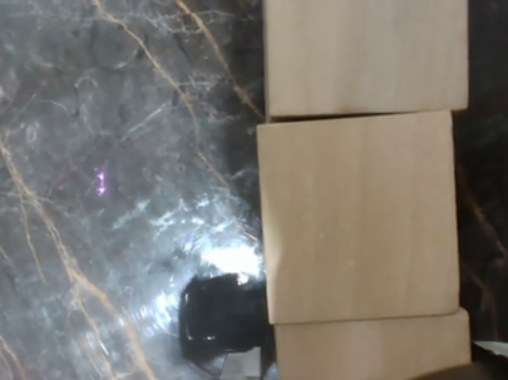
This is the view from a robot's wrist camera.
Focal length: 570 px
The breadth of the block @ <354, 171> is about 57mm.
